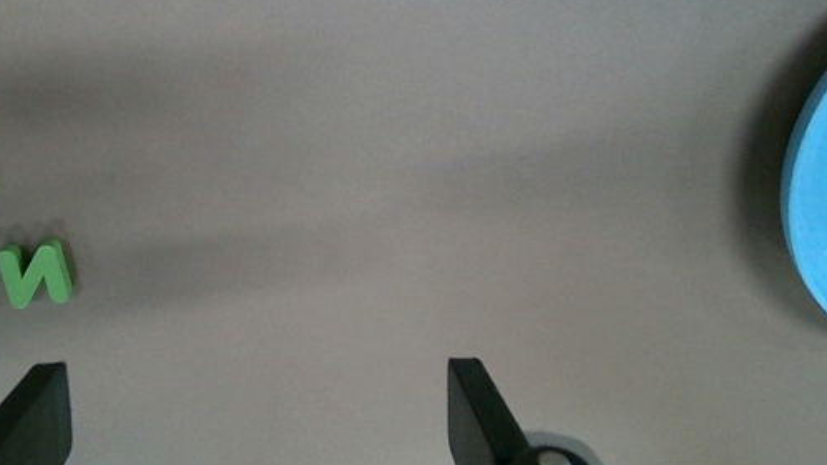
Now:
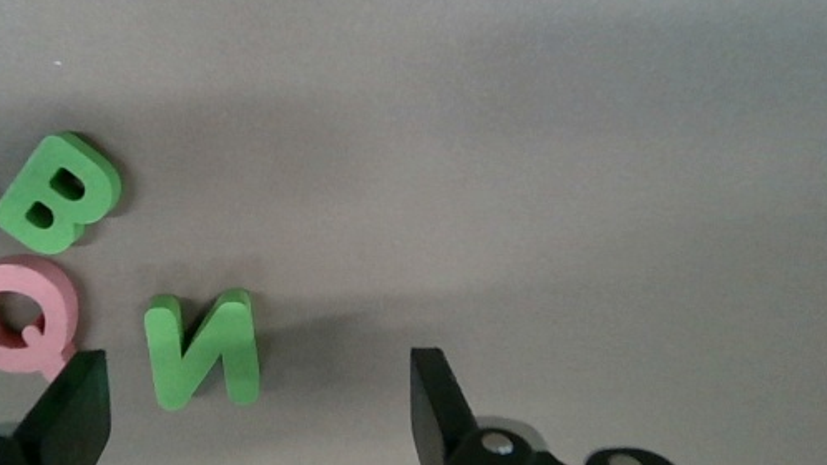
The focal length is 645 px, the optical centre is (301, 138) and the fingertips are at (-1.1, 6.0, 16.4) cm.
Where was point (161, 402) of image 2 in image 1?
[14, 304]
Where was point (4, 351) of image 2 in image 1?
out of view
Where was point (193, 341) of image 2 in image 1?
[27, 268]
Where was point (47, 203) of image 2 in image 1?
out of view
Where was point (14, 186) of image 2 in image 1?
out of view
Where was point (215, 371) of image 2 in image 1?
[42, 285]
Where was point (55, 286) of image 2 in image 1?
out of view
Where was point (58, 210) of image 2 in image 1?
out of view
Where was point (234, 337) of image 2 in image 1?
[49, 265]
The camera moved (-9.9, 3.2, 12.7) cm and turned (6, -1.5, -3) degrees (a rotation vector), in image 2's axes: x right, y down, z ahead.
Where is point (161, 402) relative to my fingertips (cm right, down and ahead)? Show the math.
Match in image 1: (14, 304)
Lens distortion: small
Corrected for the turn = (14, 304) rotated by (-6, 1.5, 3) degrees = (15, 360)
Parallax in x = 15 - 161 = -146 px
Pixels from centre = 15 - 301 = -286 px
Depth = (focal length * move right - pixels from centre * move ahead) / parallax = (645 * (-9.9) - (-286) * 12.7) / (-146) = (-6385.5 - (-3632.2)) / (-146) = -2753.3 / (-146) = 18.9 cm
Right of the camera = (x - centre x) * depth / focal length = (161 - 301) * 18.9 / 645 = -4.1 cm
Down from the camera = (y - centre y) * depth / focal length = (402 - 138) * 18.9 / 645 = 7.7 cm
Offset = (right, down, depth) - fingertips = (-4.1, 7.7, 18.9) - (-1.1, 6.0, 16.4) = (-3.0, 1.7, 2.5) cm
Is that point where the fingertips would close? no
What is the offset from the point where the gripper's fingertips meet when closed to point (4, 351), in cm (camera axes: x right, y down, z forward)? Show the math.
Match in image 1: out of view, so can't triangulate
Depth by eye ~ 18.0 cm
Right of the camera = (x - centre x) * depth / focal length = (4 - 301) * 18.0 / 645 = -8.3 cm
Down from the camera = (y - centre y) * depth / focal length = (351 - 138) * 18.0 / 645 = 5.9 cm
Offset = (right, down, depth) - fingertips = (-8.3, 5.9, 18.0) - (-1.1, 6.0, 16.4) = (-7.2, -0.1, 1.6) cm
Is that point where the fingertips would close? no
